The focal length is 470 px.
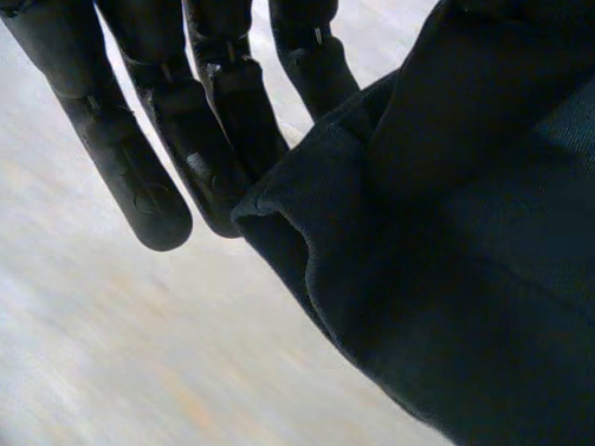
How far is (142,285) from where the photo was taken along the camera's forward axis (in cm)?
58.5

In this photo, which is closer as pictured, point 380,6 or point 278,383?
point 278,383

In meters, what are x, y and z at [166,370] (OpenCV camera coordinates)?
(-0.156, 0.176, 0.539)

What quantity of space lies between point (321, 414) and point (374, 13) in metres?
0.55

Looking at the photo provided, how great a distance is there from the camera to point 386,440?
1.544ft

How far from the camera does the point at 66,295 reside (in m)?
0.60

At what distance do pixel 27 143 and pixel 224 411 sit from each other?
0.51 meters

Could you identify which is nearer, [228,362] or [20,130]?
[228,362]

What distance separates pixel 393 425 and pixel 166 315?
29.3 centimetres

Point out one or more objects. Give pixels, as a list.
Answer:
- shorts [496, 247]

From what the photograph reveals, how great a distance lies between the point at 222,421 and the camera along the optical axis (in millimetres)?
506

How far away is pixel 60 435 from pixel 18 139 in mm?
447

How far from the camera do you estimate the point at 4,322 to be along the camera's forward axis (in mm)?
596

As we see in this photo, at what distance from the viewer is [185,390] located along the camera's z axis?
52.7cm

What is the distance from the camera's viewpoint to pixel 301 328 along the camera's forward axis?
0.53 m

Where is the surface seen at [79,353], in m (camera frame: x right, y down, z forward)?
(-0.272, 0.163, 0.565)

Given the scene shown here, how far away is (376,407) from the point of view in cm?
48.4
